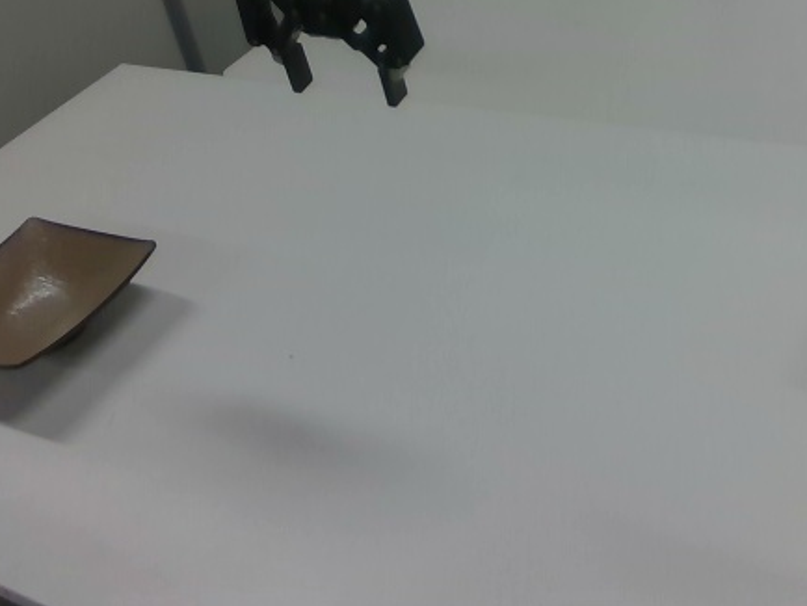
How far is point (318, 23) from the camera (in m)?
0.860
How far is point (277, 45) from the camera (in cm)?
89.6
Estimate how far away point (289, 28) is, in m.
0.870
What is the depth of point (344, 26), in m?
0.844
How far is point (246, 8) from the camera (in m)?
0.884
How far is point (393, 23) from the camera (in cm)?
82.7
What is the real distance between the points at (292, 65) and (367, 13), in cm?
9.0
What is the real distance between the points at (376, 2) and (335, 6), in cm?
4.0
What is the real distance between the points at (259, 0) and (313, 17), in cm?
5.3
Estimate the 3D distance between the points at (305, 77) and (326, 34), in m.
0.077
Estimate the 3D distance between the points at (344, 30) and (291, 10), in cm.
4.5
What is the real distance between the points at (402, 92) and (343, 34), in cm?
6.7
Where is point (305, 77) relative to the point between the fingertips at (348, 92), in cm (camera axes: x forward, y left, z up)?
1.8, 3.7, 1.3
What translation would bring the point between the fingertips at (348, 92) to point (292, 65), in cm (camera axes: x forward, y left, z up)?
0.0, 4.5, 2.1
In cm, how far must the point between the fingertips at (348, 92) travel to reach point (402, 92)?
5.8
